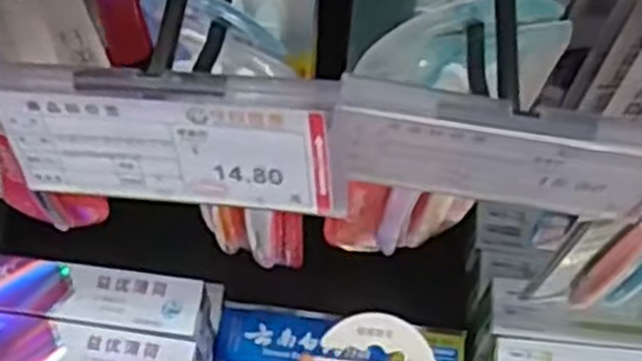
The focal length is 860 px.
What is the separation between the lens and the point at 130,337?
553mm

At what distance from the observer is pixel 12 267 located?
0.573m

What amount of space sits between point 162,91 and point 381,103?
5.9 centimetres

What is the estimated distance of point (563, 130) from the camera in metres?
0.230

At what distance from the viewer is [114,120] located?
242mm

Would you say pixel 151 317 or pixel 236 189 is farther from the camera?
pixel 151 317

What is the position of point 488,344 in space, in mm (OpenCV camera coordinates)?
(120, 118, 618)

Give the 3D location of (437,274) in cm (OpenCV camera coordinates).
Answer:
(12.3, 10.0, 91.7)

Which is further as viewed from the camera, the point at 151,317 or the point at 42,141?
the point at 151,317

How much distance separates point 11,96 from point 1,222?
52.5 cm

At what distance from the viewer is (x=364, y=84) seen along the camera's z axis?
225mm

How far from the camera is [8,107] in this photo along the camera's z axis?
0.804 ft

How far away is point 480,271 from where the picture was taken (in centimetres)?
69.6

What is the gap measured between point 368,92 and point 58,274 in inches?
15.86

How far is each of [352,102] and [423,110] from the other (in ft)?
0.062

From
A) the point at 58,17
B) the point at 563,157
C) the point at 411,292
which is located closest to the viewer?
the point at 563,157

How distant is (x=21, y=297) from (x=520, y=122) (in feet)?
1.409

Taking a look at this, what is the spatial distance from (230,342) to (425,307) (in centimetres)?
31.7

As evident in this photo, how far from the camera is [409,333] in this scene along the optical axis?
421 millimetres

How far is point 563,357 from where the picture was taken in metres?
0.595

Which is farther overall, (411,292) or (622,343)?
(411,292)

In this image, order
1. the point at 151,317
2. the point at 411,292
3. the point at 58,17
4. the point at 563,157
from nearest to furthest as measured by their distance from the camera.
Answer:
the point at 563,157
the point at 58,17
the point at 151,317
the point at 411,292

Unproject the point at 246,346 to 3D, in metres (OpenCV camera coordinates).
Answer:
(-0.058, 0.128, 0.661)
